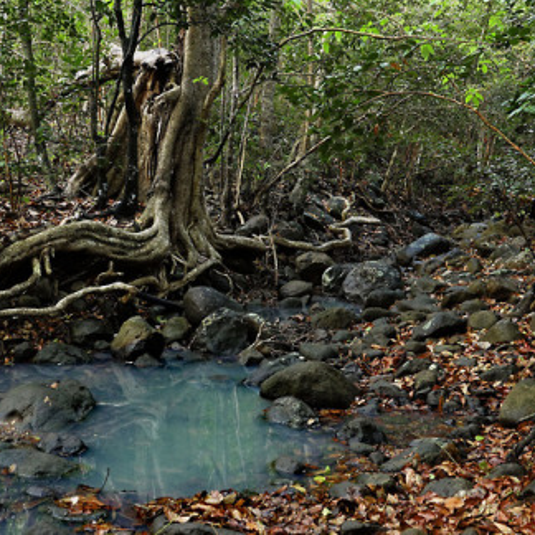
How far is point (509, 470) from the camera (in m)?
4.414
